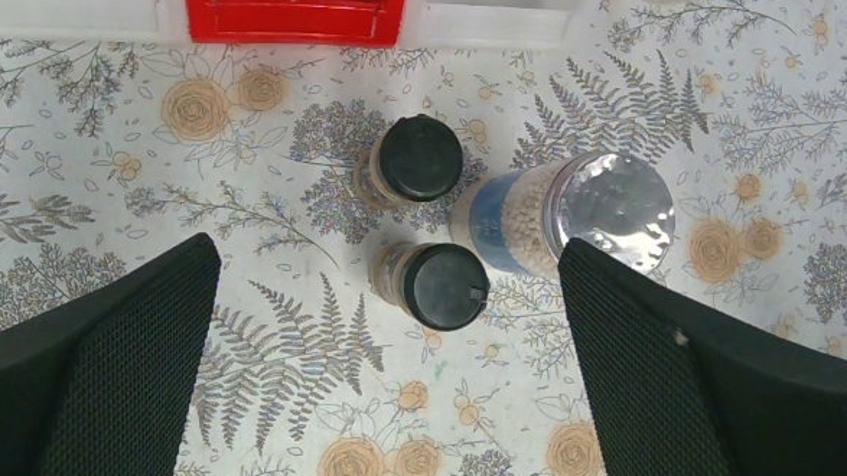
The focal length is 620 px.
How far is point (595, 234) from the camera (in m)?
0.259
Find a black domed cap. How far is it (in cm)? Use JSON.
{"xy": [420, 147], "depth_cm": 29.4}
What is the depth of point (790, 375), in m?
0.071
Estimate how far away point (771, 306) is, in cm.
44.6
